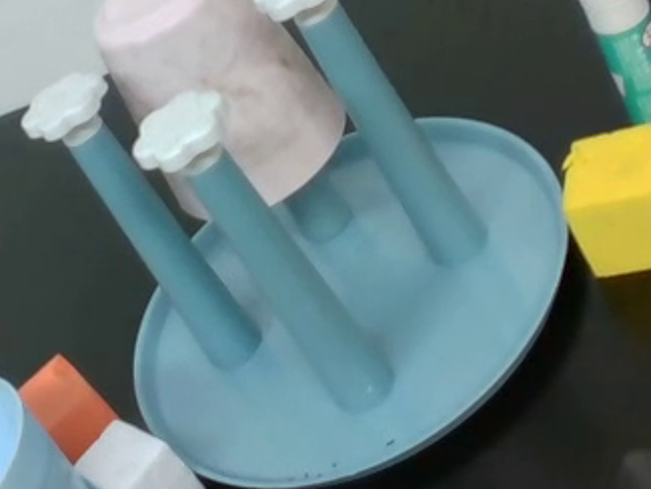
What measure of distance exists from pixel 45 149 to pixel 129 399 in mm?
215

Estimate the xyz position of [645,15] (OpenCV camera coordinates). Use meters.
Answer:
(0.104, -0.075, 0.407)

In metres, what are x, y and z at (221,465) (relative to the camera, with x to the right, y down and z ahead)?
(-0.035, 0.075, 0.412)

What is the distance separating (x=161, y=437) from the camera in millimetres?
424

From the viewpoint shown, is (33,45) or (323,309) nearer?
(323,309)

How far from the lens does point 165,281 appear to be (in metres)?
0.414

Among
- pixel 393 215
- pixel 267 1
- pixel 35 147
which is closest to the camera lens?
pixel 267 1

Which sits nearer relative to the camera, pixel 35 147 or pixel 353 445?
pixel 353 445

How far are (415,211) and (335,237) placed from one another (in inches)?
2.29

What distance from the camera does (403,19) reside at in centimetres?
57.1

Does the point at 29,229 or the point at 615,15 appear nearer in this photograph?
the point at 615,15

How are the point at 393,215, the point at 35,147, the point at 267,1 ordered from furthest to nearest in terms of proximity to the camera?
the point at 35,147
the point at 393,215
the point at 267,1

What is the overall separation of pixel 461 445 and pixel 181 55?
0.152m

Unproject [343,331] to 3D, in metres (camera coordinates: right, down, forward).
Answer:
(0.006, 0.028, 0.392)

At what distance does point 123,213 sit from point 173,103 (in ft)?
0.173

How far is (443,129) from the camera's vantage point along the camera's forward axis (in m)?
0.485

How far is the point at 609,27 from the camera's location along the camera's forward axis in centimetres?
40.7

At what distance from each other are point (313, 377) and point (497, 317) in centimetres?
6.6

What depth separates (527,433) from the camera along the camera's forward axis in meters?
0.384

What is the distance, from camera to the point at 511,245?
1.426ft

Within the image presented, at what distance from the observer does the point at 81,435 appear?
1.398 feet

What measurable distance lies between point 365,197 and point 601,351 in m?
0.128

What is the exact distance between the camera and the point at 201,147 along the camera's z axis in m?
0.330
